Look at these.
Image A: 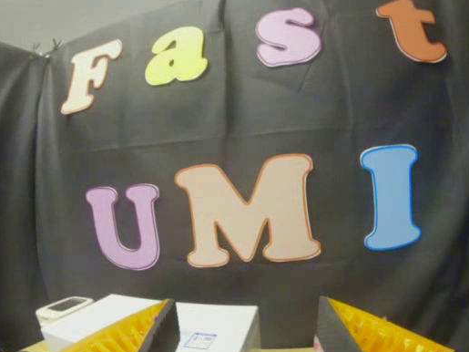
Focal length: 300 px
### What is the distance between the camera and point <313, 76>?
I'd estimate 73.5 centimetres.

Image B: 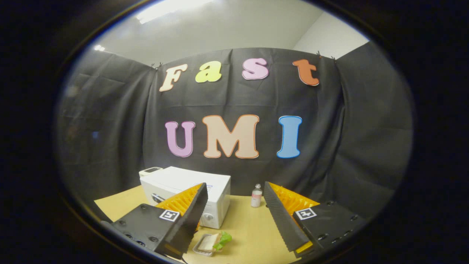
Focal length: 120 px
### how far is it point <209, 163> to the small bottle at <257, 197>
Looks like 40.2 centimetres.

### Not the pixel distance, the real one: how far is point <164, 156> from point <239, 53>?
115.4 centimetres

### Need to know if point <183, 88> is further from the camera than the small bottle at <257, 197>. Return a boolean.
True

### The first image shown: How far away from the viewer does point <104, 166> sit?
89.0 centimetres, roughly.

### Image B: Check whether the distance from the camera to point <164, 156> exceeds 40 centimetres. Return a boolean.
True

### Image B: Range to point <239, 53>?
Around 77.4 centimetres.

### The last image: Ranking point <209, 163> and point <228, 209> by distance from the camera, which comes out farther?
My answer is point <209, 163>.

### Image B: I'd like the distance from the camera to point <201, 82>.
Somewhere near 81.2 centimetres.

